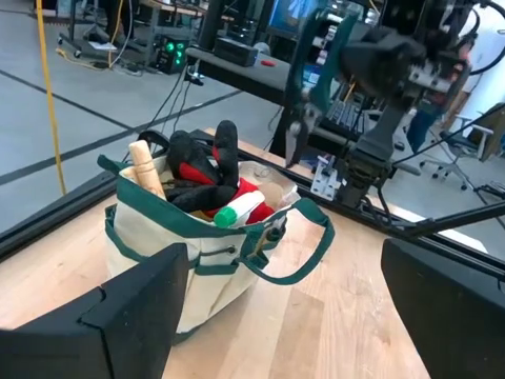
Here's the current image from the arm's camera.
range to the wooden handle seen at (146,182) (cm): 27
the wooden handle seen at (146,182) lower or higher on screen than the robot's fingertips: higher
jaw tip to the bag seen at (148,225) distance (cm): 17
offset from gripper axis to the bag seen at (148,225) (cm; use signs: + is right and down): [-9, 6]
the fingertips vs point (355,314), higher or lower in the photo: higher
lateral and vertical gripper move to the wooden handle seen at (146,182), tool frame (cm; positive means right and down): [-9, 3]
